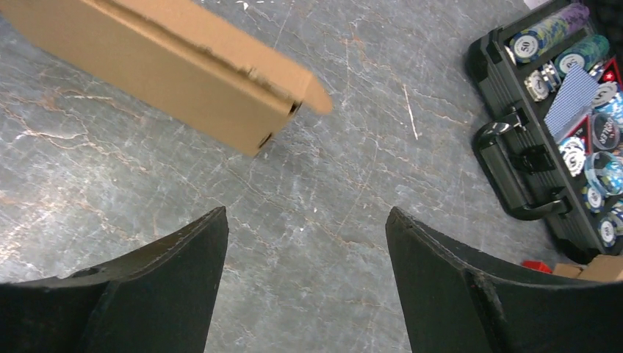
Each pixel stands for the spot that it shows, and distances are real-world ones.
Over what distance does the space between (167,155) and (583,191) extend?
0.482 meters

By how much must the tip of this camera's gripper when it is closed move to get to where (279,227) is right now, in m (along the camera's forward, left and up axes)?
(0.156, 0.028, -0.031)

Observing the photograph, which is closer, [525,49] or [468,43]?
[525,49]

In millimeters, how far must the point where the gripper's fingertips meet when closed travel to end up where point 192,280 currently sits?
62

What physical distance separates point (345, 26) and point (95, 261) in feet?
1.118

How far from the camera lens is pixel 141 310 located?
7.2 cm

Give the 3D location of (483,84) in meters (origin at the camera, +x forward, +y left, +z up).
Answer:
(0.402, -0.221, 0.119)

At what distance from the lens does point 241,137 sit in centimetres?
26.7

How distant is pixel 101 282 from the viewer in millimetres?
62

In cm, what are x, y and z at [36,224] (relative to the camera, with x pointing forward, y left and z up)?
(23.9, 20.8, -3.6)

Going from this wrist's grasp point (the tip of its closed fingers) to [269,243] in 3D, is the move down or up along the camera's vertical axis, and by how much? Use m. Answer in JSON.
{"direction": "down", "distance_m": 0.046}

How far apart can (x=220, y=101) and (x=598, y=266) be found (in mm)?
449

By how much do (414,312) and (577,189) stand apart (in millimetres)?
401

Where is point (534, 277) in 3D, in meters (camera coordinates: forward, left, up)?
(0.070, -0.050, -0.022)

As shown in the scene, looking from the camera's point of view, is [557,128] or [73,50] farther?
[557,128]

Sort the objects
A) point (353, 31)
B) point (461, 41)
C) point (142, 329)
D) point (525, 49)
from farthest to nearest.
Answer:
point (461, 41) > point (525, 49) > point (353, 31) > point (142, 329)

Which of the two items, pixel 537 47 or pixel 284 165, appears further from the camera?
pixel 537 47

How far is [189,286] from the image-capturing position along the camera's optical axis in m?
0.100

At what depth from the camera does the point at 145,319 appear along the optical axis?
0.242 ft

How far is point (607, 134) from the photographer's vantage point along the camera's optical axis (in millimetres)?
416

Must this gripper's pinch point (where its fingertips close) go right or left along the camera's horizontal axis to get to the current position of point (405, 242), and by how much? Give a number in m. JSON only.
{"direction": "right", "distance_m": 0.037}

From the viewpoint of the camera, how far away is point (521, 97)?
0.374 m

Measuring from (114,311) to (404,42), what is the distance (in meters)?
0.416

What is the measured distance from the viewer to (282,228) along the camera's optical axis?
0.306 metres

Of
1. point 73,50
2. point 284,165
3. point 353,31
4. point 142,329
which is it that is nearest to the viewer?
point 142,329

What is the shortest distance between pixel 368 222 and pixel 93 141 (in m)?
0.266

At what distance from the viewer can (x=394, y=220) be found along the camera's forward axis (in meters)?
0.136
